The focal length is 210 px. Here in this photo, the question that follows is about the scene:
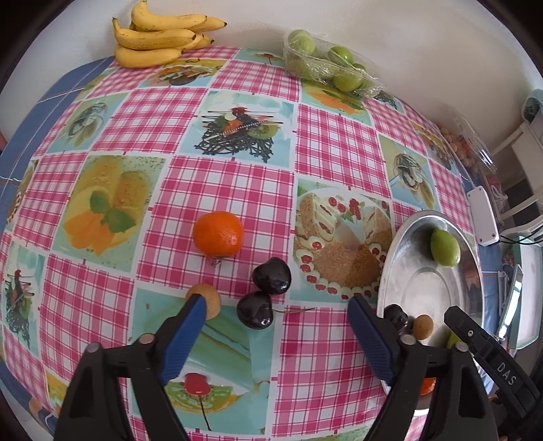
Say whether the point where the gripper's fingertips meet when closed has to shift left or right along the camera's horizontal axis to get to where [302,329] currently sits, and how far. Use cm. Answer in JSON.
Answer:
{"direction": "right", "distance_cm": 2.2}

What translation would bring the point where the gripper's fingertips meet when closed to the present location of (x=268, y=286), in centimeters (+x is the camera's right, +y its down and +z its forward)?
(-0.4, -0.3, 1.0)

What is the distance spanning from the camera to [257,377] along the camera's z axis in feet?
0.437

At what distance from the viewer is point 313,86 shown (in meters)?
0.262

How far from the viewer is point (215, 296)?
131 millimetres

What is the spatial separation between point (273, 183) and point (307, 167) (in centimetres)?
4.4

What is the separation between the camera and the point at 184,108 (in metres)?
0.197

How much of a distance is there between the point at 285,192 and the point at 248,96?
151 millimetres

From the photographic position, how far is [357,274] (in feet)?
0.585

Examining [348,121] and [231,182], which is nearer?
[231,182]

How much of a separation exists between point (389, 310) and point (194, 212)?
0.620 feet

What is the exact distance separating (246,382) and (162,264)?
112 millimetres

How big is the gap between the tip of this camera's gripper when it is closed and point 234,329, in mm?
46

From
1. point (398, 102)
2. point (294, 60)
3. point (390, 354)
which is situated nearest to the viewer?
point (390, 354)

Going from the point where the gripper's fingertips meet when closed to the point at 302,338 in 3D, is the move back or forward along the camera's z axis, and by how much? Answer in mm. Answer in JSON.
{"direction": "forward", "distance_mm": 21}

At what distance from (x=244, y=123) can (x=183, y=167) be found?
0.284 feet

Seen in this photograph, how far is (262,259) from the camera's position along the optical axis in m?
0.165

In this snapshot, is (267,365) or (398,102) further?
(398,102)

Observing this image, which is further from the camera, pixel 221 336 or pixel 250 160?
pixel 250 160

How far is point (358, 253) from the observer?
0.609 feet

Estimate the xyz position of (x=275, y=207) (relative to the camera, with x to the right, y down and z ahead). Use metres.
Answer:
(0.000, -0.027, 0.181)

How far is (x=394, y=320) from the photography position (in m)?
0.149

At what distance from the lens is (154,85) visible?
7.95 inches

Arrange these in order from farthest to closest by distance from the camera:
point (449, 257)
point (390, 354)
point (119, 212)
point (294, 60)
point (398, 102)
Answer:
point (398, 102) → point (294, 60) → point (449, 257) → point (119, 212) → point (390, 354)

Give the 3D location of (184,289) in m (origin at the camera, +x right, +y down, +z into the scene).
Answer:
(-0.069, 0.038, 0.144)

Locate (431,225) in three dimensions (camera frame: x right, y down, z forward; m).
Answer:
(0.183, -0.016, 0.193)

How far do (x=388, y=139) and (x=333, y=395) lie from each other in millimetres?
332
